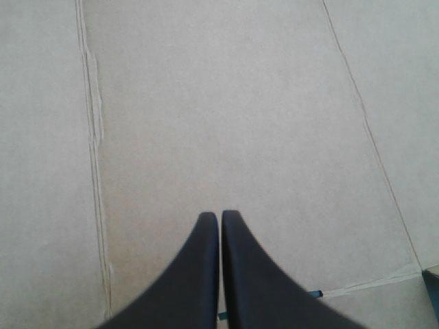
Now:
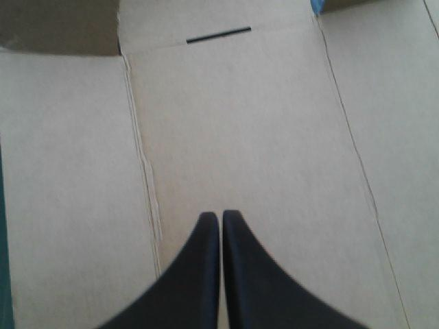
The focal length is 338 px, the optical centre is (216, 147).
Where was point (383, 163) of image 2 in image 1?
[372, 66]
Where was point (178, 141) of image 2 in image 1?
[132, 34]
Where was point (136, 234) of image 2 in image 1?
[73, 135]
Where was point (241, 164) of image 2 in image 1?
[208, 62]
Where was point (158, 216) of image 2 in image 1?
[102, 116]
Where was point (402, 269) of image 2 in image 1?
[398, 179]
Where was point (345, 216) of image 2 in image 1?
[330, 120]
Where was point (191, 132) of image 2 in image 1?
[148, 25]
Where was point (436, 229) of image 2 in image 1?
[435, 136]
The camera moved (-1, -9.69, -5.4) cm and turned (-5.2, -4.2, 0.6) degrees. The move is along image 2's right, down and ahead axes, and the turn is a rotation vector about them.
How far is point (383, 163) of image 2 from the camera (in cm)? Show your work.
Match in image 1: (372, 66)
Lens distortion: small
With the camera's turn undone = (372, 66) rotated by (5.2, 4.2, -0.6) degrees = (407, 27)
Parallax in y = 27 − 163 = -136 px
Pixels from centre = 27 − 147 = -120 px
Depth = (focal length × move down − pixels from centre × move ahead) ÷ parallax = (338 × (-9.69) − (-120) × (-5.4)) ÷ (-136) = (-3275.22 − 648) ÷ (-136) = -3923.22 ÷ (-136) = 28.8 cm
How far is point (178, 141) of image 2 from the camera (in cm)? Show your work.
Match in image 1: (132, 34)
Lens distortion: small
With the camera's turn undone = (132, 34) rotated by (5.2, 4.2, -0.6) degrees = (154, 2)
Parallax in y = 2 − 141 = -139 px
Pixels from centre = 2 − 147 = -145 px
Depth = (focal length × move down − pixels from centre × move ahead) ÷ parallax = (338 × (-9.69) − (-145) × (-5.4)) ÷ (-139) = (-3275.22 − 783) ÷ (-139) = -4058.22 ÷ (-139) = 29.2 cm
